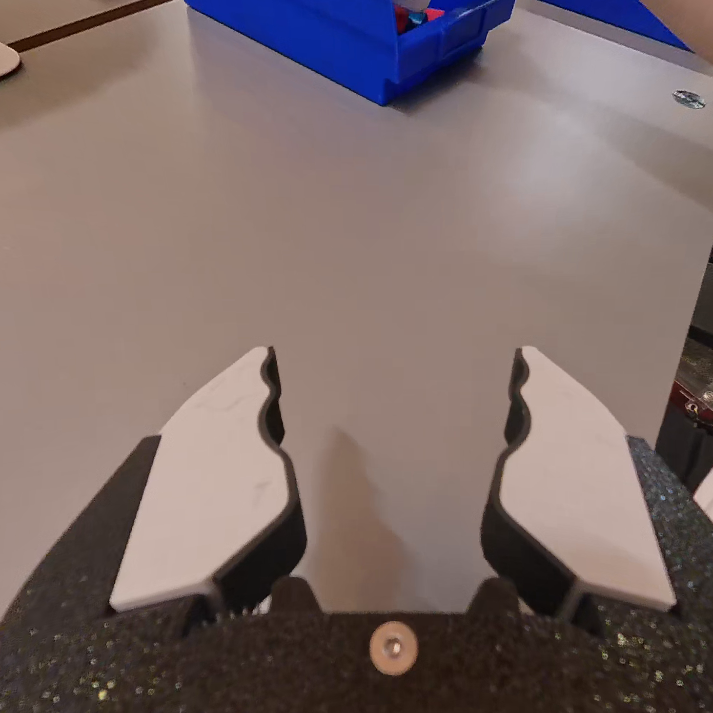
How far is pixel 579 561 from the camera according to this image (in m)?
0.06

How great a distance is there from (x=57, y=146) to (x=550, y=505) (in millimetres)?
401

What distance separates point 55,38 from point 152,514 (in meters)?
0.52

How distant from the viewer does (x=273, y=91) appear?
378 millimetres

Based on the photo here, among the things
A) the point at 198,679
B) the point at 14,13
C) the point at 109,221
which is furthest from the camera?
the point at 14,13

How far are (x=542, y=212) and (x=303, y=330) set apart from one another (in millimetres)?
210

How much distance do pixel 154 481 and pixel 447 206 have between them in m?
0.28

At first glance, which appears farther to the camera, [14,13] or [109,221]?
[14,13]

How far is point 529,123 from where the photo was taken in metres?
0.37

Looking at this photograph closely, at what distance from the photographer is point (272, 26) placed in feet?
1.30

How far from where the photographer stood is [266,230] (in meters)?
0.28

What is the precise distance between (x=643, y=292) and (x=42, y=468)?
36.2 centimetres

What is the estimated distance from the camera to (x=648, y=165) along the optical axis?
33.7cm

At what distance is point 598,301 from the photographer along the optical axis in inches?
9.92

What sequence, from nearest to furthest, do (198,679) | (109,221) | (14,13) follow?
(198,679)
(109,221)
(14,13)

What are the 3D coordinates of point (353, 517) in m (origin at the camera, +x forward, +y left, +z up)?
(0.180, 0.000, -0.076)

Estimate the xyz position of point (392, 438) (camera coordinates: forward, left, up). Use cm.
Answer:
(20.1, -2.0, -4.4)

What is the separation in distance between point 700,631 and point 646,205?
36.2 cm

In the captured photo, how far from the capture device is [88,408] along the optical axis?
211 mm

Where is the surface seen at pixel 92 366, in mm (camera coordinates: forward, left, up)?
(224, 136, -7)

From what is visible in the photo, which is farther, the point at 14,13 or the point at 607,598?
the point at 14,13

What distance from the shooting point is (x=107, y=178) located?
1.006 ft
